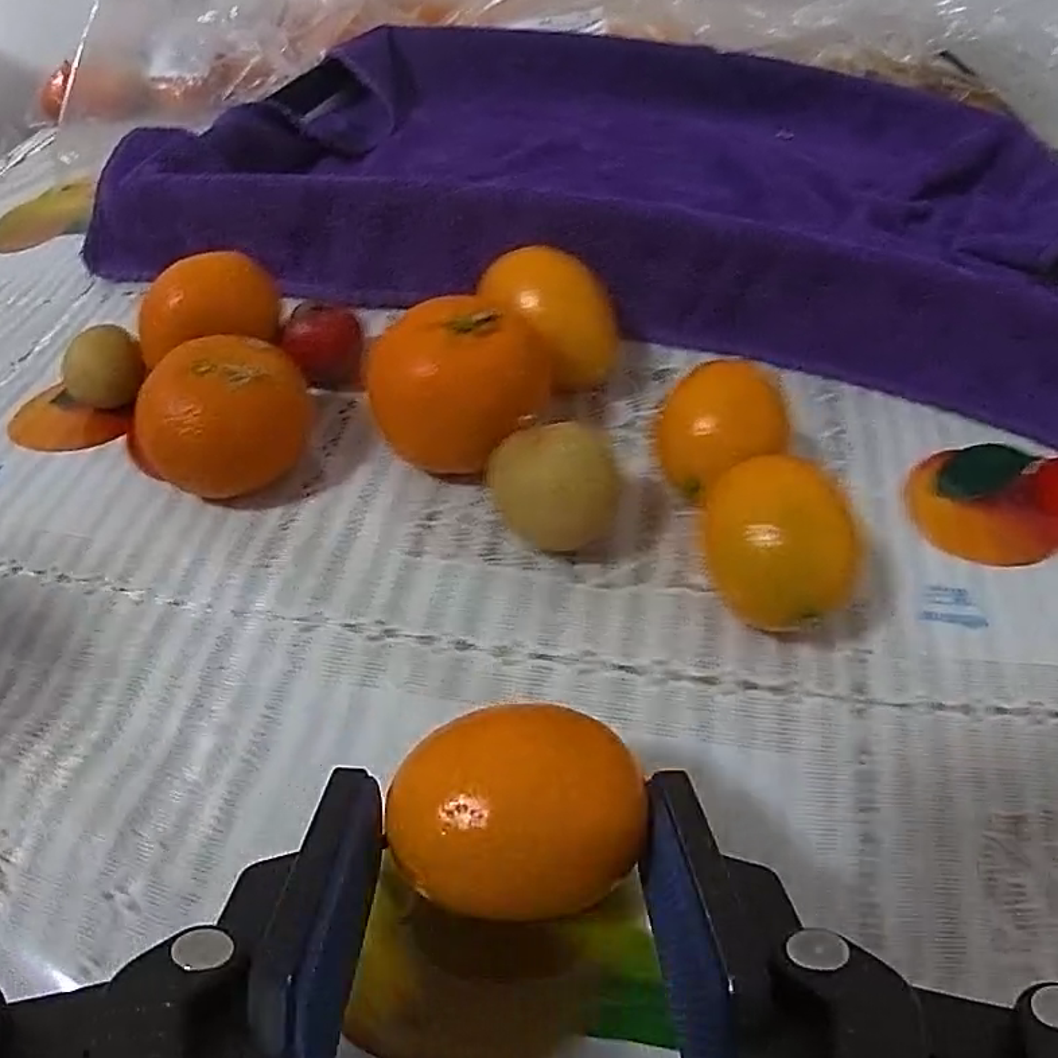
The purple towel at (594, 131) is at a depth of 32.2 centimetres.
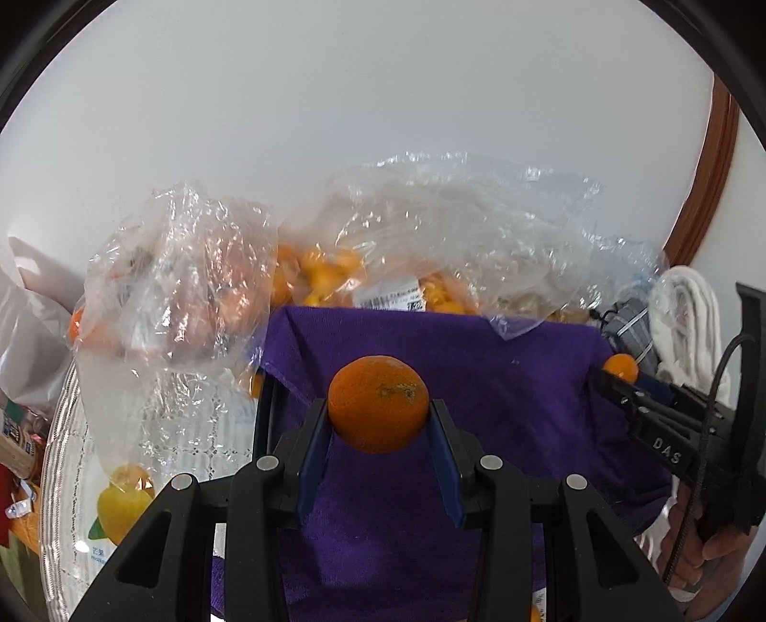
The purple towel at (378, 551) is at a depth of 13.2 centimetres.
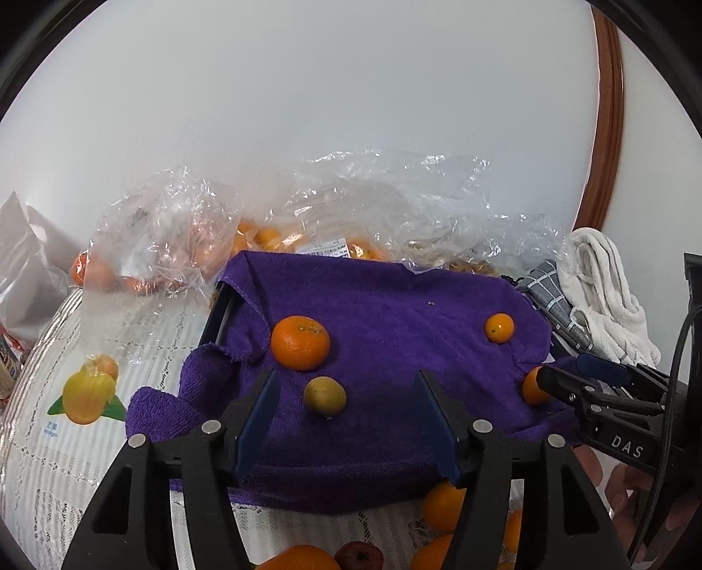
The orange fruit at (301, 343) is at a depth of 17.3 centimetres.
